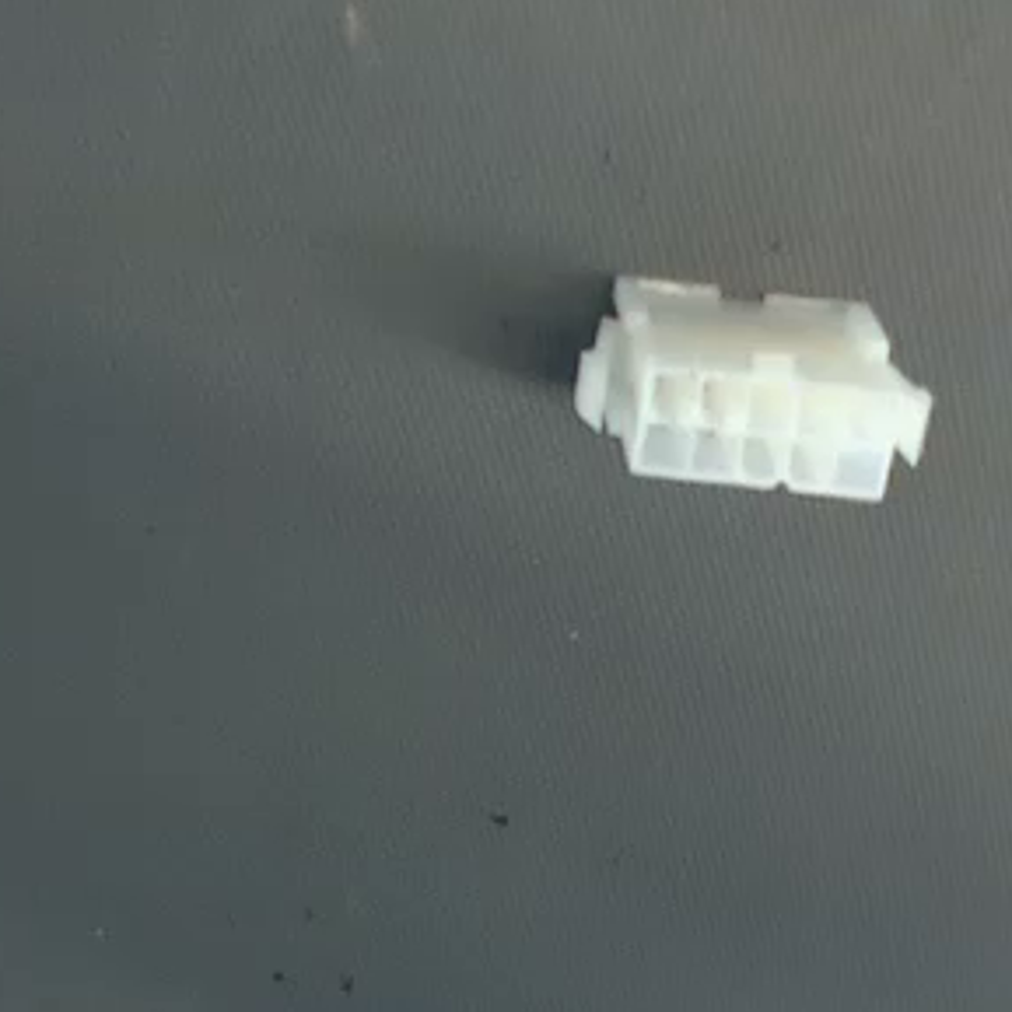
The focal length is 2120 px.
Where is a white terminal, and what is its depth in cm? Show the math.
Position in the image: (772, 390)
Edge pixels: (581, 371), (929, 408)
Size in the image = sqrt((929 - 581)^2 + (408 - 371)^2) = 350 px
Real size: about 3.1 cm
Depth = focal length * real size / size in the image = 2120 * 3.1 / 350 = 18.8 cm
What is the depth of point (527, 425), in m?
0.206
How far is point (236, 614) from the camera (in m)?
0.214
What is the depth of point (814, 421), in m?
0.183
